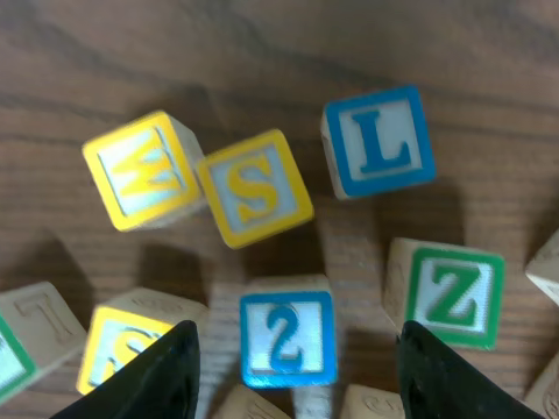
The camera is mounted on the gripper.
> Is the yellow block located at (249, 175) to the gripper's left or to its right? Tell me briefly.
Left!
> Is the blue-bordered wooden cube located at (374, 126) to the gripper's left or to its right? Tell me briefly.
From what I can see, right.
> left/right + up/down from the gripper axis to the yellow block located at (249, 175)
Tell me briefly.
Go 13mm left and 29mm up.
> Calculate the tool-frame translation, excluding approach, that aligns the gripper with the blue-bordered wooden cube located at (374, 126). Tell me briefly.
Move 26mm right and 43mm up.
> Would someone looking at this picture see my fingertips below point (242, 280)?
Yes.
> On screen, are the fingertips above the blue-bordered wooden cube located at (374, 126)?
No.
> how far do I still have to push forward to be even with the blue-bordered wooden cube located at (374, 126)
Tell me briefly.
47mm along the approach axis.
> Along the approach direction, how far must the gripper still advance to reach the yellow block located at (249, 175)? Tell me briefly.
41mm in the pointing direction.
